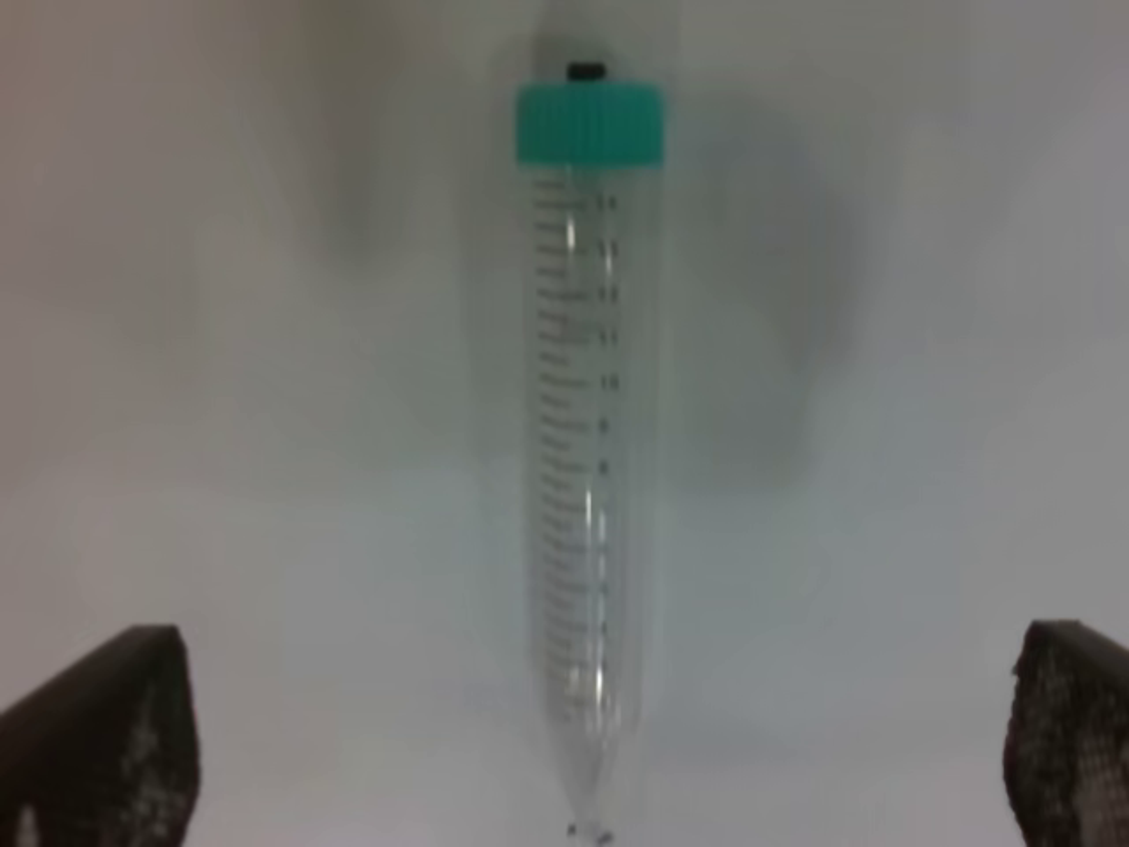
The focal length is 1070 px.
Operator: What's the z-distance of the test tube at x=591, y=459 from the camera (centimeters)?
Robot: 18 cm
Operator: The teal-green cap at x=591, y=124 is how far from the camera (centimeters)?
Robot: 16 cm
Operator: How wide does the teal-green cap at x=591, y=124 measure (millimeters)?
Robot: 12 mm
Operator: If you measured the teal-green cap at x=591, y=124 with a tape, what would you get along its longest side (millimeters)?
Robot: 23 mm
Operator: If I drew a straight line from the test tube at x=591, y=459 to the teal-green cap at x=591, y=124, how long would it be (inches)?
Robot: 2 in
